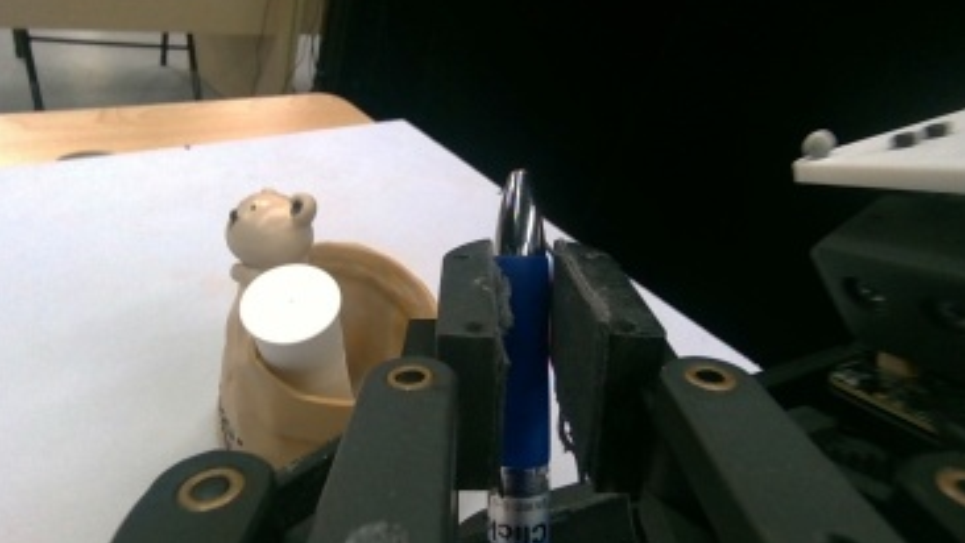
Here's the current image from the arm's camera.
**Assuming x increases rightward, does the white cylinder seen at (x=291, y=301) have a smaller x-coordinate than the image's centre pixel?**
Yes

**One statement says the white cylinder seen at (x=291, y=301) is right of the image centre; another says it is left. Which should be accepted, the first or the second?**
The second

